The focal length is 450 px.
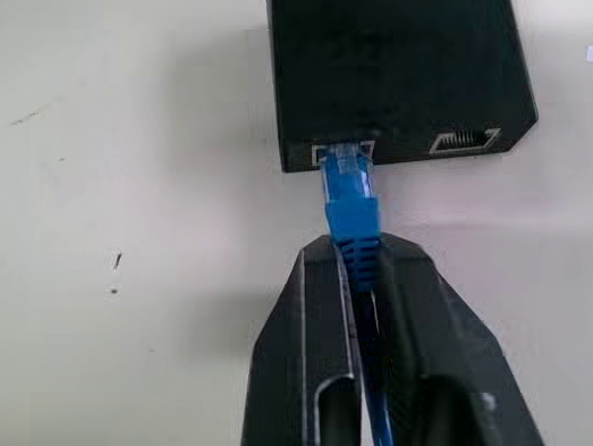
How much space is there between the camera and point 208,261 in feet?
0.368

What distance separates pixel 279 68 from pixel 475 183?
55mm

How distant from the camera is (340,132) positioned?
3.84 inches

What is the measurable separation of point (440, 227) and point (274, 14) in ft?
0.211

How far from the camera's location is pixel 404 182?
0.361ft

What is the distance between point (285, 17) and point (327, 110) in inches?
0.99

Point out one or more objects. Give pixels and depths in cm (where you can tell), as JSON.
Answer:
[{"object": "box", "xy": [395, 52], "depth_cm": 9.9}, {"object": "blue Ethernet cable", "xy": [348, 201]}]

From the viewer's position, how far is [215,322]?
4.26 inches

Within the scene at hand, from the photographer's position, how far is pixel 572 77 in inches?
4.54

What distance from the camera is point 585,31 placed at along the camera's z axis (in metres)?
0.119

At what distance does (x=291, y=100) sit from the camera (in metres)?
0.100

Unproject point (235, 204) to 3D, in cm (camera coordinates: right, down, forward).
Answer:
(-1.5, -0.5, 11.4)

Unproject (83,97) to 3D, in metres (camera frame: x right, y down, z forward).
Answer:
(-0.059, -0.035, 0.125)

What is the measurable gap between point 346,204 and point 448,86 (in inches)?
1.42

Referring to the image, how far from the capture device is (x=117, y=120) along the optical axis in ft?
0.403
